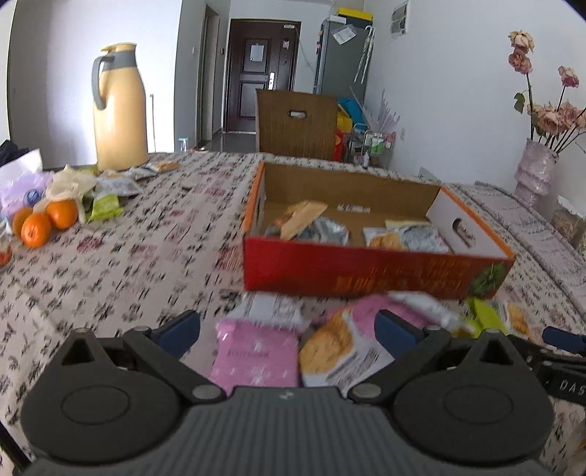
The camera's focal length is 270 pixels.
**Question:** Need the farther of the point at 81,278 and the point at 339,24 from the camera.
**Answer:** The point at 339,24.

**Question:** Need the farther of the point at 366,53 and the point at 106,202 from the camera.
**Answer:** The point at 366,53.

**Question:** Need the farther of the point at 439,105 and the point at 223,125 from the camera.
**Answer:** The point at 223,125.

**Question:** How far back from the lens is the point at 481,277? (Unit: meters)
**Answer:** 0.26 m.

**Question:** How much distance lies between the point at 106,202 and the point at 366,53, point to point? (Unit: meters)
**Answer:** 3.12 m.

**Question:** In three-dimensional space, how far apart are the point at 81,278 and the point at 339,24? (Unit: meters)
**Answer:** 3.24 m.

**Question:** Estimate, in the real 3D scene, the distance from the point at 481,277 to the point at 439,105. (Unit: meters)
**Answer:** 1.49 m.

